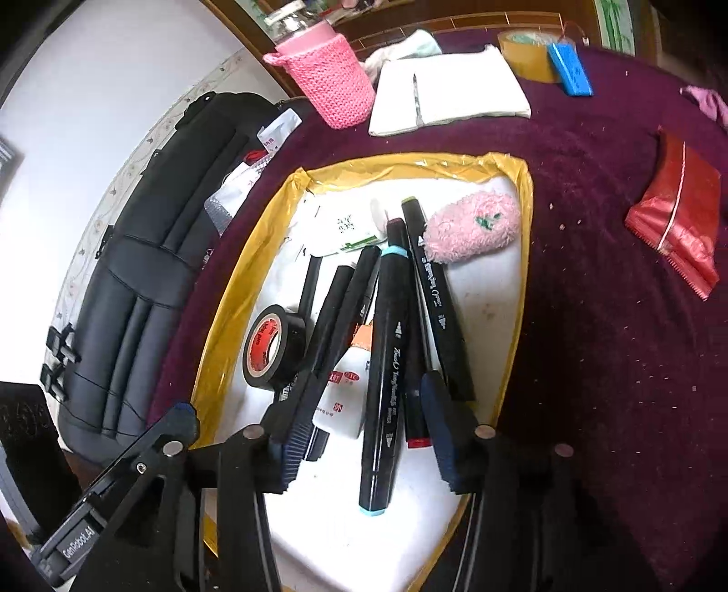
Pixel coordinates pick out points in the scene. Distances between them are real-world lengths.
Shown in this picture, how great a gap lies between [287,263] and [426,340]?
137 millimetres

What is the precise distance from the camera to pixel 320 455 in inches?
6.05

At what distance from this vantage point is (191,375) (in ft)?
0.827

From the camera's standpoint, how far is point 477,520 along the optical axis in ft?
0.154

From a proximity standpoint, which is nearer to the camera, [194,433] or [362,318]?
[194,433]

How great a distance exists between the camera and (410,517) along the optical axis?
0.118m

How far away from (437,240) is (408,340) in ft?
0.180

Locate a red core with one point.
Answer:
(273, 348)

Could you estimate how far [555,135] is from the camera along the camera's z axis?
168 millimetres

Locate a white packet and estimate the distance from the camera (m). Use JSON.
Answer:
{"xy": [341, 228], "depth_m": 0.192}

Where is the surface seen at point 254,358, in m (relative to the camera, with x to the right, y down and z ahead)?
(-0.082, 0.037, 0.191)

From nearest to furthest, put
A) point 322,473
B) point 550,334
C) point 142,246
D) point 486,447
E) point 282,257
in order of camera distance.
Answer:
point 486,447 < point 550,334 < point 322,473 < point 282,257 < point 142,246

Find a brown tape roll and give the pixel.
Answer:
(523, 52)

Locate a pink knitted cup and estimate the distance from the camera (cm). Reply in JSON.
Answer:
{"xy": [331, 77], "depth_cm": 23.1}

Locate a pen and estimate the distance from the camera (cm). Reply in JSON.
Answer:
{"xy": [417, 102], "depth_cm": 24.6}

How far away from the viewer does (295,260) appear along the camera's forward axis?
0.228m

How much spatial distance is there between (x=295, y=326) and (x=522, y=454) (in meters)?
0.149

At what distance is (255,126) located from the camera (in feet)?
3.280

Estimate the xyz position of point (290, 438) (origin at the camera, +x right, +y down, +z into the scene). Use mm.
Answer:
(-24, 42, 81)

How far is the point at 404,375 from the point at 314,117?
0.404 meters

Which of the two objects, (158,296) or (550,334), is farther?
(158,296)

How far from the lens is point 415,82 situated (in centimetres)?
26.2

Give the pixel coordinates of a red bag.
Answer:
[678,215]
